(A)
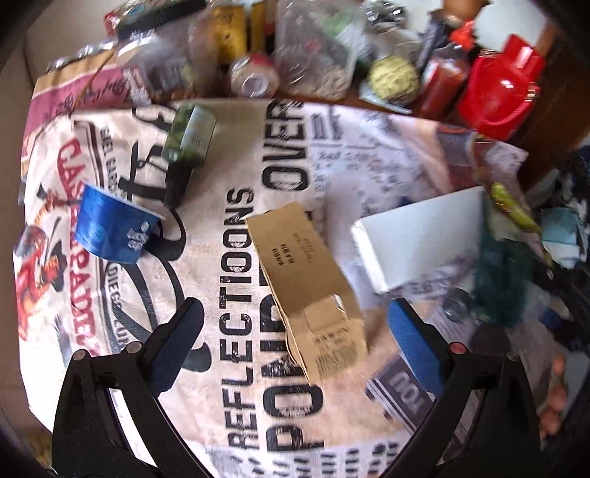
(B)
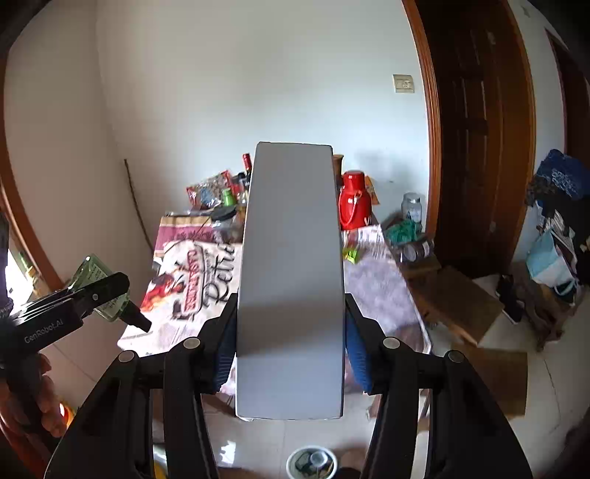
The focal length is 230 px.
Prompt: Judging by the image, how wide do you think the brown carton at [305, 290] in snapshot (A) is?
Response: approx. 0.039 m

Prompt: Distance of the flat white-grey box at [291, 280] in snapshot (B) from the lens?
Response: approx. 0.102 m

